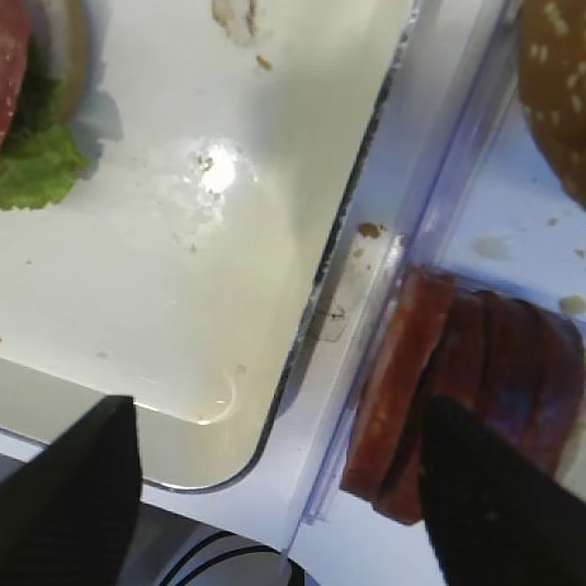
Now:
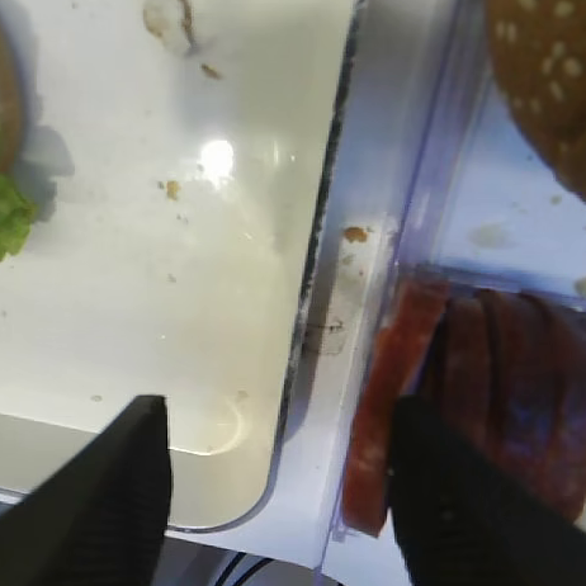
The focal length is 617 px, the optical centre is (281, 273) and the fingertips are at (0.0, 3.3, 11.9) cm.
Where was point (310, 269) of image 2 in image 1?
[329, 250]
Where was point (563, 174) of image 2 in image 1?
[570, 182]
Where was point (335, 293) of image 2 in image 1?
[342, 283]
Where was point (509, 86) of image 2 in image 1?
[533, 102]
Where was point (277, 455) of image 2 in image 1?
[269, 424]
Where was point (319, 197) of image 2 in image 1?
[348, 184]
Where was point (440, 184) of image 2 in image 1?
[452, 195]
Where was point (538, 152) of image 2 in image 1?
[549, 164]
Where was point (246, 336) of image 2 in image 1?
[254, 313]
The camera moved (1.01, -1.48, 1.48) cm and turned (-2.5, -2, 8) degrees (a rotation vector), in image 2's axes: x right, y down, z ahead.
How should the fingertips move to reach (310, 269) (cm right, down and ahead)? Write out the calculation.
In image 1: (329, 250)
Lens distortion: small
With the camera's turn undone = (329, 250) rotated by (2.5, 2, -8) degrees = (345, 215)
Disparity in y = 215 - 269 = -54 px
Pixels from centre = 215 - 273 = -58 px
Depth = (focal length · move down - pixels from centre · move ahead) / disparity = (617 · (-1.48) - (-58) · 1.48) / (-54) = (-913.16 - (-85.84)) / (-54) = -827.32 / (-54) = 15.3 cm
Right of the camera = (x - centre x) · depth / focal length = (310 - 281) · 15.3 / 617 = 0.7 cm
Down from the camera = (y - centre y) · depth / focal length = (269 - 273) · 15.3 / 617 = -0.1 cm
From the fingertips = (right, down, depth) - fingertips = (0.7, -0.1, 15.3) - (0.0, 3.3, 11.9) = (0.7, -3.4, 3.4) cm
Between the fingers? no
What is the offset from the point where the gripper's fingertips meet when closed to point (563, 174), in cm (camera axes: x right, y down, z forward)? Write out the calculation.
In image 1: (570, 182)
Lens distortion: small
With the camera's turn undone = (570, 182) rotated by (2.5, 2, -8) degrees = (581, 111)
Disparity in y = 111 - 174 = -63 px
Pixels from centre = 111 - 273 = -162 px
Depth = (focal length · move down - pixels from centre · move ahead) / disparity = (617 · (-1.48) - (-162) · 1.48) / (-63) = (-913.16 - (-239.76)) / (-63) = -673.4 / (-63) = 10.7 cm
Right of the camera = (x - centre x) · depth / focal length = (563 - 281) · 10.7 / 617 = 4.9 cm
Down from the camera = (y - centre y) · depth / focal length = (174 - 273) · 10.7 / 617 = -1.7 cm
From the fingertips = (right, down, depth) - fingertips = (4.9, -1.7, 10.7) - (0.0, 3.3, 11.9) = (4.9, -5.0, -1.2) cm
Between the fingers? no
